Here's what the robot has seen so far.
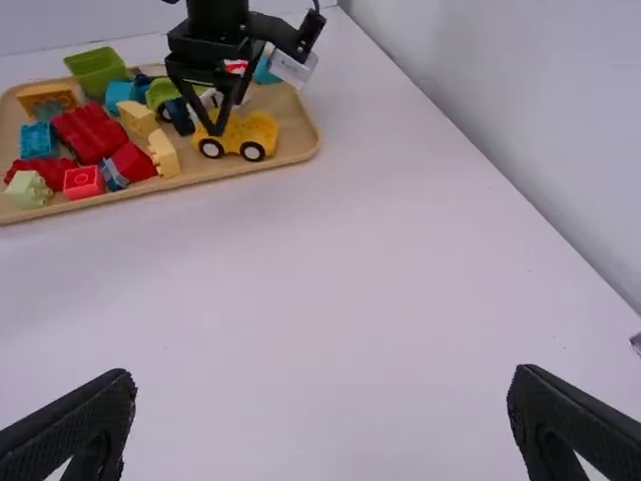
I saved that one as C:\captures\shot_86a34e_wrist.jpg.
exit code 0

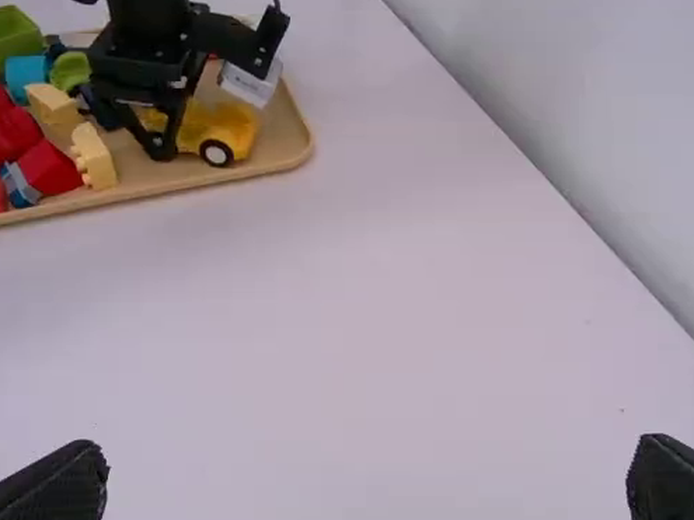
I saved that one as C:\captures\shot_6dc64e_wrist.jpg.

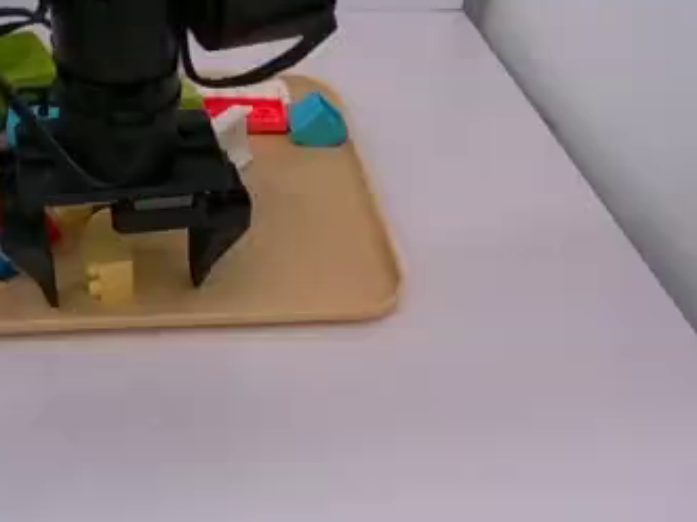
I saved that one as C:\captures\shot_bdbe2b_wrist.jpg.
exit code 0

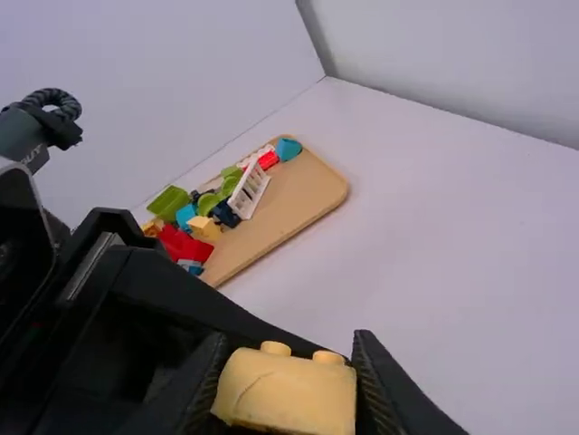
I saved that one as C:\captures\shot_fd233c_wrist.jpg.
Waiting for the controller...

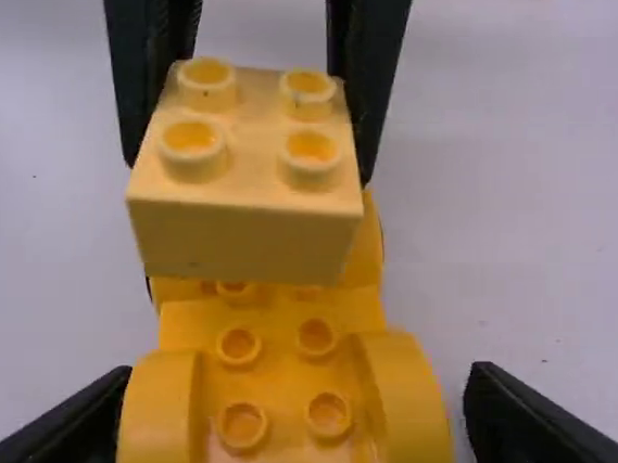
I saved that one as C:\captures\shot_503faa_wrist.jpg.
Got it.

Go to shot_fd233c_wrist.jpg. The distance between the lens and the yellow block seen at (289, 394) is 0.08 m.
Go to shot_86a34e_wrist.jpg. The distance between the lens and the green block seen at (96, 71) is 0.53 m.
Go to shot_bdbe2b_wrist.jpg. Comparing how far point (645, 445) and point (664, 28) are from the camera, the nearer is point (645, 445).
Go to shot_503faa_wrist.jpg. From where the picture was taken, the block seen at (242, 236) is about 0.06 m away.
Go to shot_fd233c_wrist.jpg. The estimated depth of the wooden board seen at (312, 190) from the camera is 0.51 m.
